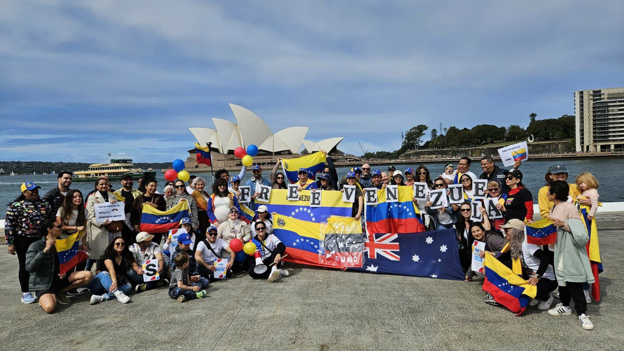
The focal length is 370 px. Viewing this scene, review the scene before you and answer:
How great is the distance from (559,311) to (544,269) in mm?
548

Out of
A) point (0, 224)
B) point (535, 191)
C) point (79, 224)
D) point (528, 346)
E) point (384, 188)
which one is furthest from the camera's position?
point (535, 191)

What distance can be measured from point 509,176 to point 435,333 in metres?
2.81

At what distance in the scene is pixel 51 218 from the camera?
16.3 feet

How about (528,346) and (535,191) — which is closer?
(528,346)

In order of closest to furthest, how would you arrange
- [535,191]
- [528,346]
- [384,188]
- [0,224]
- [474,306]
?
[528,346]
[474,306]
[384,188]
[0,224]
[535,191]

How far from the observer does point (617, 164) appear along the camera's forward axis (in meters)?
64.2

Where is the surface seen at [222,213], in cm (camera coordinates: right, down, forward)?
(-166, 70, 678)

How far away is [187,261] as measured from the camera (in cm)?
529

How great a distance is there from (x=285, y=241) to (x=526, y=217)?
13.0 ft

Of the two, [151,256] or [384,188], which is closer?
[151,256]

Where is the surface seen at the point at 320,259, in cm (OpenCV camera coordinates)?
(15, 148, 649)

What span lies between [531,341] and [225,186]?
203 inches

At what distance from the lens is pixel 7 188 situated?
63.9 m

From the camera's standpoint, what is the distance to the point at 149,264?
5613 mm

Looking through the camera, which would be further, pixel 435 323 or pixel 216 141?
pixel 216 141

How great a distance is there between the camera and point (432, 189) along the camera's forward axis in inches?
273

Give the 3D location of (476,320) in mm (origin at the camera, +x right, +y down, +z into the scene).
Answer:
(1878, 1659, 4207)

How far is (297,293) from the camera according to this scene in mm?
5250

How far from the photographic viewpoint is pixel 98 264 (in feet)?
18.0

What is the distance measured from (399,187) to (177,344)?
15.6ft

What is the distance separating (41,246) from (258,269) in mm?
3006

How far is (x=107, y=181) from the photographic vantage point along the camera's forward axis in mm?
6016
